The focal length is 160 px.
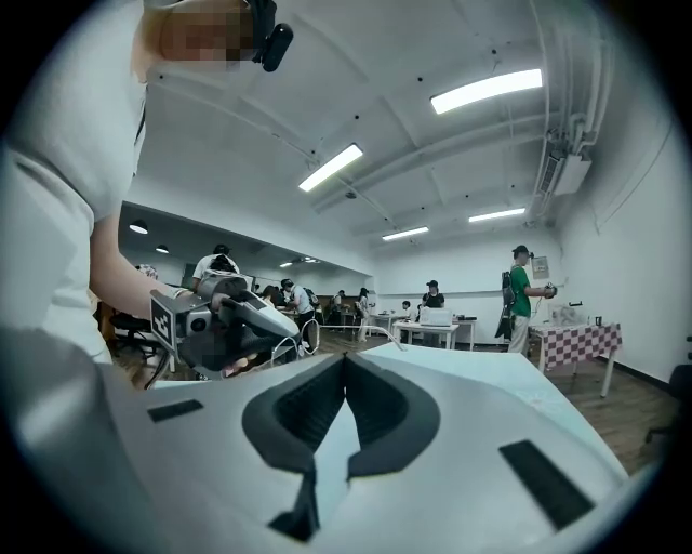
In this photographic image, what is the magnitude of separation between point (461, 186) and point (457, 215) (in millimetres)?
782

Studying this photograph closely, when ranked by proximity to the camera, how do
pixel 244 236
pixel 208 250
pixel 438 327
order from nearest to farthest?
1. pixel 438 327
2. pixel 244 236
3. pixel 208 250

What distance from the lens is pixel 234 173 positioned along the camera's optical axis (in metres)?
2.680

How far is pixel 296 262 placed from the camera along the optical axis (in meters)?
6.107

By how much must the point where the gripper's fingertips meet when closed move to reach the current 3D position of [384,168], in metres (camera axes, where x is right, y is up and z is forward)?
(0.769, 2.097, 2.646)

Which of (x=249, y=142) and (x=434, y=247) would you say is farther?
(x=434, y=247)

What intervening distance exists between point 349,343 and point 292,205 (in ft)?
12.730

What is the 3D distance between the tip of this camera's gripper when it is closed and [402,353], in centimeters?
86.0

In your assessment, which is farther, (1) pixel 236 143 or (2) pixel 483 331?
(2) pixel 483 331

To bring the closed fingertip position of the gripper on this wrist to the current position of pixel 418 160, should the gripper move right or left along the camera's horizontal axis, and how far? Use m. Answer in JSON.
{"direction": "right", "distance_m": 1.355}

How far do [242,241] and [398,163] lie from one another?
16.343ft

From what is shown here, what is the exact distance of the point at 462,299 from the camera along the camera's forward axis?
369.2 cm

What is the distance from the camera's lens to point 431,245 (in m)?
4.604

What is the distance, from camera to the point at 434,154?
7.411ft

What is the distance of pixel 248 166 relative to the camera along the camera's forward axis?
285.3 centimetres

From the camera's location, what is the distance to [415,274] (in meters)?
4.843

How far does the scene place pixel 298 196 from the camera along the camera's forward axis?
388.8 cm

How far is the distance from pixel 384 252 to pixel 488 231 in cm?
337.6

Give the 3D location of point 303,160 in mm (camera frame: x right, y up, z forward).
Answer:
(-825, 2296, 2834)

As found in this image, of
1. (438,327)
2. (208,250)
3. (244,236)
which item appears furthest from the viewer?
(208,250)

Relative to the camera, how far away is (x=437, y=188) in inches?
116.72

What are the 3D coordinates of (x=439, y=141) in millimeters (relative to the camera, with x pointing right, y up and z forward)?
(1532, 2163, 1973)

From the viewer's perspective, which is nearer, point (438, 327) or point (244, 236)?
point (438, 327)

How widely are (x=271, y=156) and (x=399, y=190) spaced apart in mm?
2844

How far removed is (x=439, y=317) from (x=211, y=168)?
4804mm

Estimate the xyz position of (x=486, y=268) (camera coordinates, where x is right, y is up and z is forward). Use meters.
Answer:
(3.572, 0.160, 3.369)

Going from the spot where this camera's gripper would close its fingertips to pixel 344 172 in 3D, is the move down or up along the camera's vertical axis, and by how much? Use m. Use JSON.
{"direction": "up", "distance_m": 2.235}
